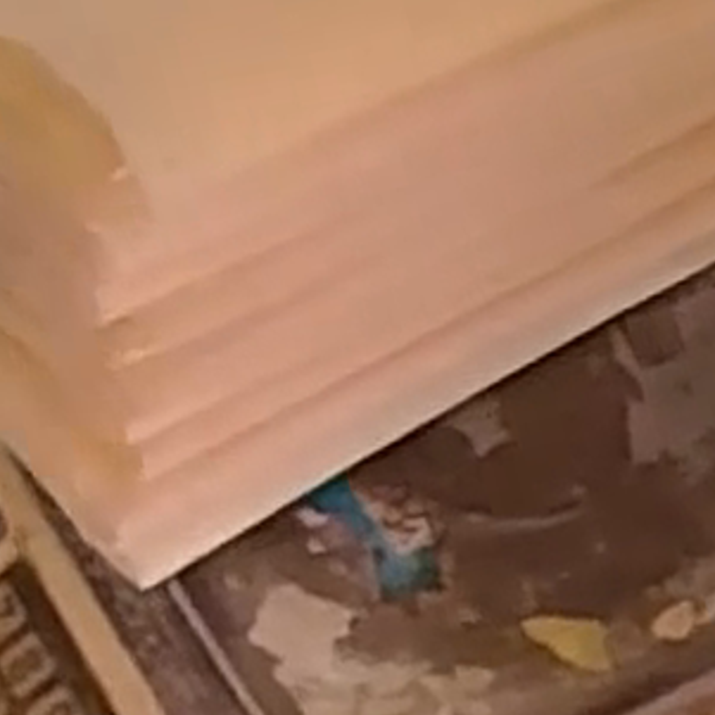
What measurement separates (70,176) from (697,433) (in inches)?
8.15

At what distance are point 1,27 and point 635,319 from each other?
22.0 cm

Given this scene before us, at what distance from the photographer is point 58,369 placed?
1.376ft

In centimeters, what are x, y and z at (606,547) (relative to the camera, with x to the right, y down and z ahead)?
(6.5, 5.0, 48.0)

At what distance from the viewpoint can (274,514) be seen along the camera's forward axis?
1.509 ft

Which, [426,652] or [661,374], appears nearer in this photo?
[426,652]

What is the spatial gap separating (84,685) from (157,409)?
84 millimetres

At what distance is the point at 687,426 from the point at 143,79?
20.9 centimetres

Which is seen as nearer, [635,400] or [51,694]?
[51,694]

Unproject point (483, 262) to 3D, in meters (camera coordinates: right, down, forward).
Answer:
(0.034, -0.025, 0.486)

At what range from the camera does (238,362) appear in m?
0.434

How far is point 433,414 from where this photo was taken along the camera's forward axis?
1.612 feet

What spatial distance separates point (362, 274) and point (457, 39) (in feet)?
0.221

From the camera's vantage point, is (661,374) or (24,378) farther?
(661,374)

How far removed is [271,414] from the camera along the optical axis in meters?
0.448

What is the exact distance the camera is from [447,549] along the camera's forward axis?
472 mm

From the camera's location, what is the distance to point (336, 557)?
18.24 inches

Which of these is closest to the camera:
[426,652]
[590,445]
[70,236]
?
[70,236]

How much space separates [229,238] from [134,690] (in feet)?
0.401

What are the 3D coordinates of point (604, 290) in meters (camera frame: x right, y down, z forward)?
(0.071, -0.019, 0.526)

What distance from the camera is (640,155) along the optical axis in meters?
0.517

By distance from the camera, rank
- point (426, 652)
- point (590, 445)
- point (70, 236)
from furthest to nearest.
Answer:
point (590, 445) → point (426, 652) → point (70, 236)

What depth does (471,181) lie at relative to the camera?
1.531 feet
